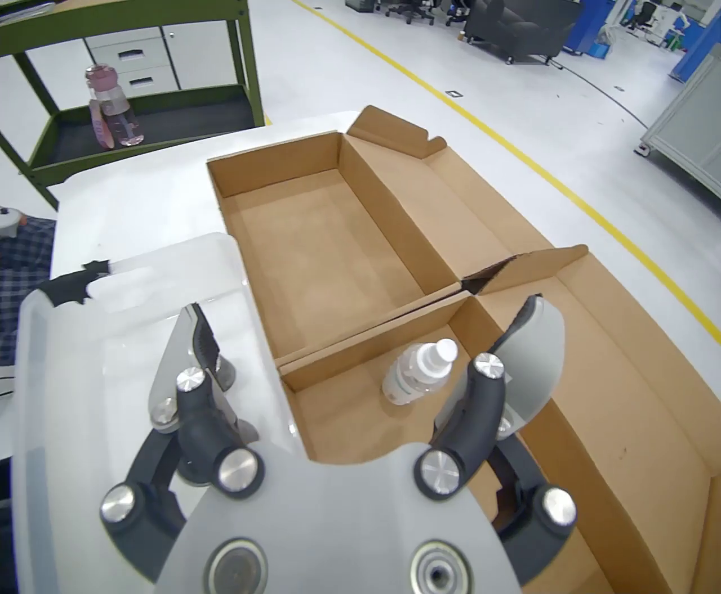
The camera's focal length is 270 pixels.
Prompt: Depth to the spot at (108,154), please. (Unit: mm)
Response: Maybe 683 millimetres.

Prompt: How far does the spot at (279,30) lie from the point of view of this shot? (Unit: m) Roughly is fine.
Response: It's about 2.53 metres away.

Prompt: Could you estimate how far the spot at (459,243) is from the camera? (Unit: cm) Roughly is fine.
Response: The depth is 35 centimetres.

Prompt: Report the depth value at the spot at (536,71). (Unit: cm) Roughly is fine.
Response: Somewhere near 266 centimetres.

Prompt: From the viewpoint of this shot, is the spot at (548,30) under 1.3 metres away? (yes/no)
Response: No.

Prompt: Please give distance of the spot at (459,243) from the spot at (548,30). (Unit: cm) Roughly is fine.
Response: It comes to 384 centimetres.

